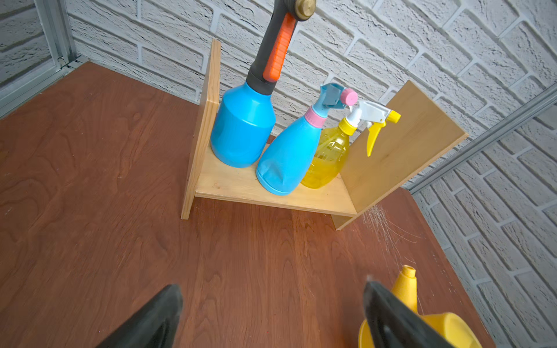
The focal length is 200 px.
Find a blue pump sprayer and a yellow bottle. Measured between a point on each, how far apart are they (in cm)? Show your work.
Blue pump sprayer: pixel (285, 161), depth ≈ 31.3 cm
Yellow bottle: pixel (333, 148), depth ≈ 35.5 cm
Difference across the image ≈ 9.4 cm
Depth difference = 35.5 - 31.3 = 4.2 cm
Total distance = sqrt(difference across the image^2 + depth difference^2) = sqrt(9.4^2 + 4.2^2) = 10.3 cm
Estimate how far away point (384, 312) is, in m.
0.081
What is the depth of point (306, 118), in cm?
28.5
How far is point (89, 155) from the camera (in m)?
0.334
